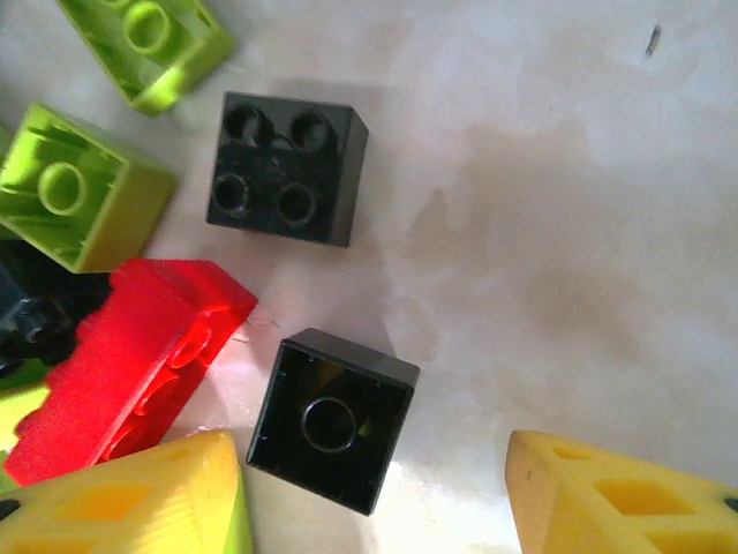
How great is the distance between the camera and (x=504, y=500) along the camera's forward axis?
0.117 m

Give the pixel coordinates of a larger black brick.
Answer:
(286, 169)

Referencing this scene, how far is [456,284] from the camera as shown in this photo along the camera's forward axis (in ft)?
0.384

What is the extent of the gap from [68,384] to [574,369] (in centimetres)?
12.1

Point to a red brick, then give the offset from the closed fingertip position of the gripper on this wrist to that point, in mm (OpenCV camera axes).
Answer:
(127, 369), offset (-55, -16, 8)

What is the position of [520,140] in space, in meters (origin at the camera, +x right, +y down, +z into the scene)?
(0.038, -0.035, 0.113)

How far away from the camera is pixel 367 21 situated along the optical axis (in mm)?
118

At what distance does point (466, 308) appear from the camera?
4.60 inches

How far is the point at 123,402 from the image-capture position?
3.99 inches

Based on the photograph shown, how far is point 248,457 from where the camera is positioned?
10.5 centimetres

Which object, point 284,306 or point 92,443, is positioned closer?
point 92,443

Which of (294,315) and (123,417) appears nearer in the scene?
(123,417)

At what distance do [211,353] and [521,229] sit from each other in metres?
0.089

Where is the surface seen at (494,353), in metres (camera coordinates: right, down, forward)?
(0.032, 0.018, 0.116)

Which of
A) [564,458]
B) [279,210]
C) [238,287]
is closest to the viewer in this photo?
[564,458]

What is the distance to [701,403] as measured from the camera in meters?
0.107

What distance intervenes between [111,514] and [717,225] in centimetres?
13.7

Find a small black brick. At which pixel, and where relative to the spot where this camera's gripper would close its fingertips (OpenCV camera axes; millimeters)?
[334,419], offset (-9, -2, 16)

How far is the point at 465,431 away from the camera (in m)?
0.118

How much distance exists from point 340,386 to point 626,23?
110 mm
